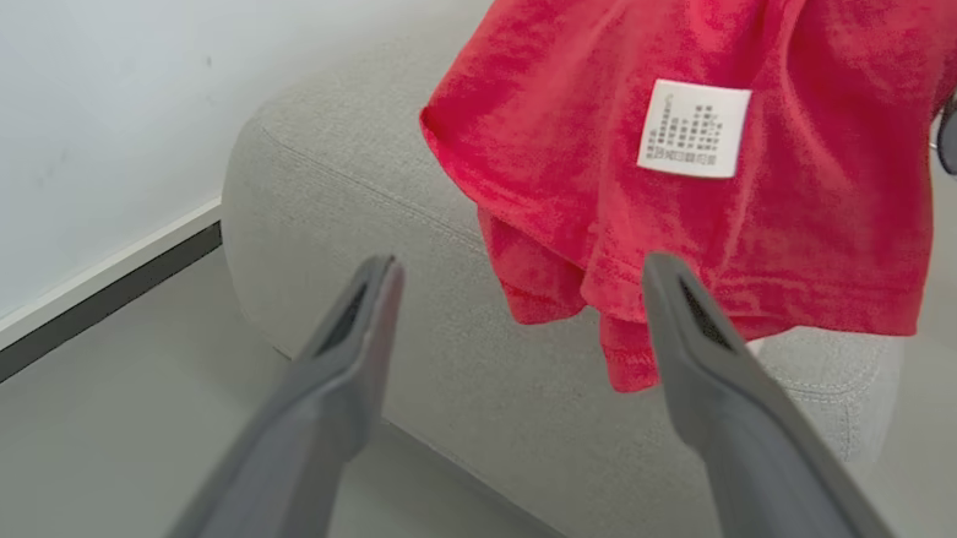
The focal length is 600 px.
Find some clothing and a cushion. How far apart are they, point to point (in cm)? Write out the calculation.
Clothing: pixel (703, 63), depth ~ 18.1 cm
Cushion: pixel (360, 173), depth ~ 45.7 cm
Offset across the image ~ 17.2 cm
Depth offset = 45.7 - 18.1 = 27.6 cm
Straight-line distance = sqrt(offset across the image**2 + depth offset**2) = sqrt(17.2**2 + 27.6**2) = 32.5 cm
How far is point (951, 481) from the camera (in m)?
0.679
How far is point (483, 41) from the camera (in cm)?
24.6
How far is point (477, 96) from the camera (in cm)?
25.3
